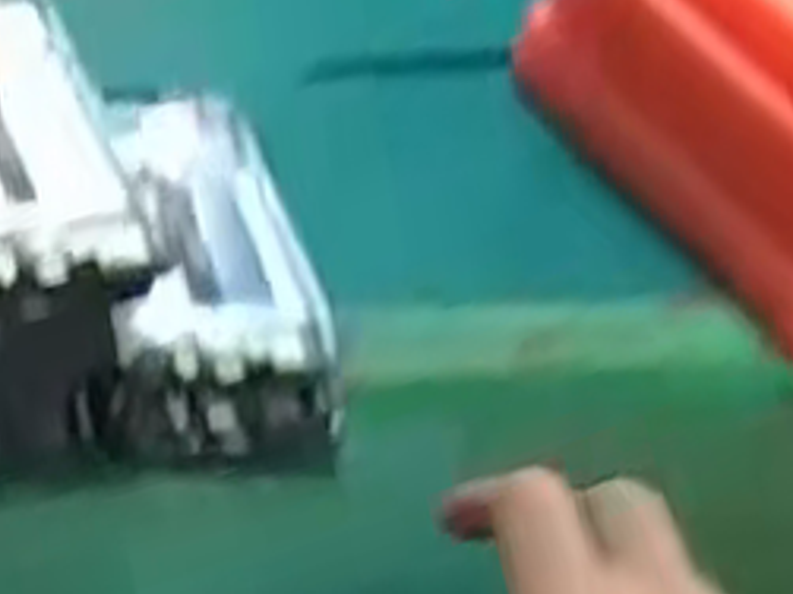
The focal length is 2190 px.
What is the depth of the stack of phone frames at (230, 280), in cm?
70.5
